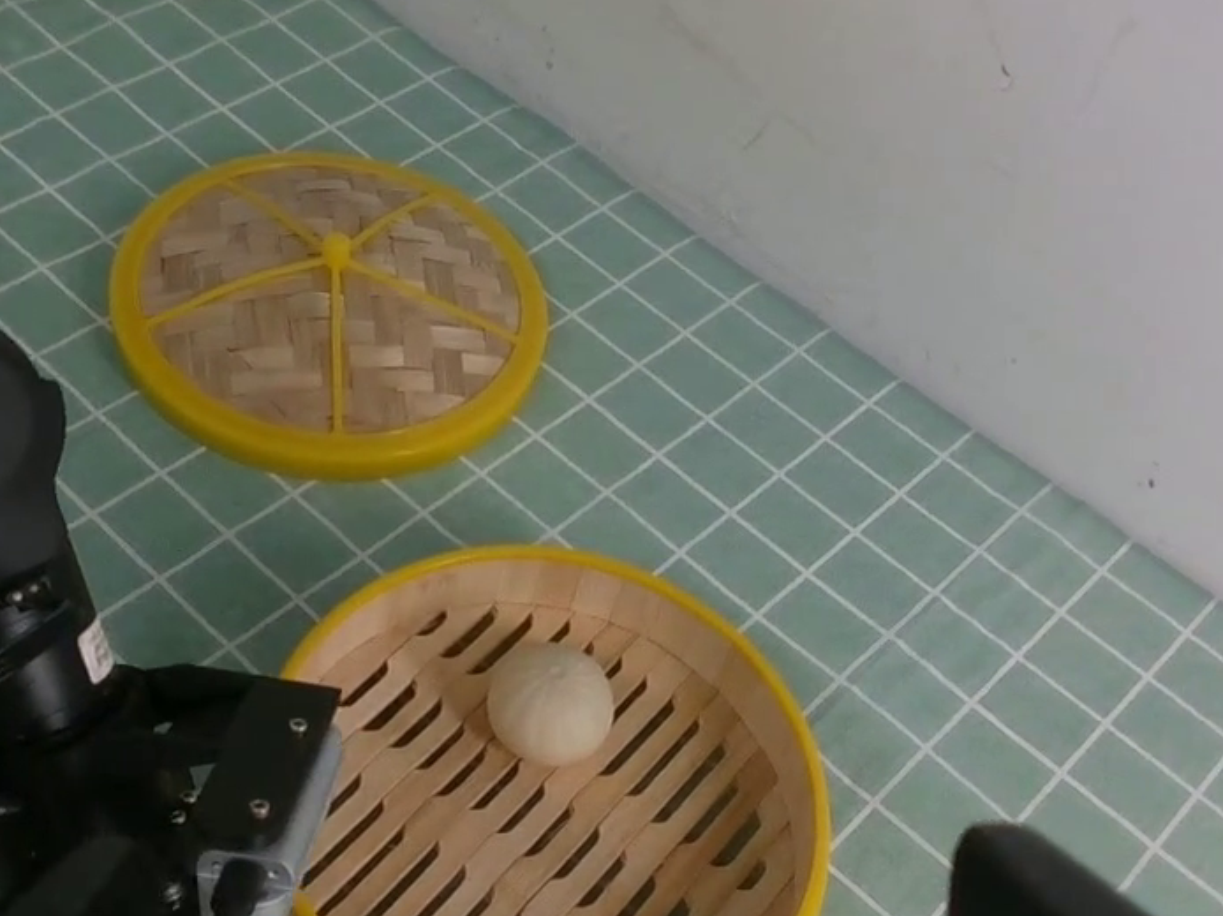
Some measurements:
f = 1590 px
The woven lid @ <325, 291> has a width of 22 cm.
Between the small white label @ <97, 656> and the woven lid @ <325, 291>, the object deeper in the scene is the woven lid.
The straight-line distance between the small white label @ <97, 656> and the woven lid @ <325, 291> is 37 cm.
